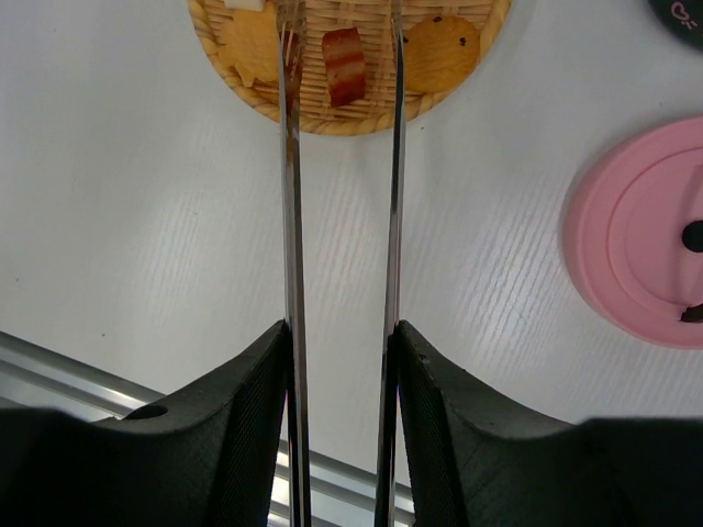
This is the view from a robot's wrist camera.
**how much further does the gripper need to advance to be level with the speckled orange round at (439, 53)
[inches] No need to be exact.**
6

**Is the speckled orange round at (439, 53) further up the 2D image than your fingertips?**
yes

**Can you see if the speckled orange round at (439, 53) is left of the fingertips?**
no

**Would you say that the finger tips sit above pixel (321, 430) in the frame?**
yes

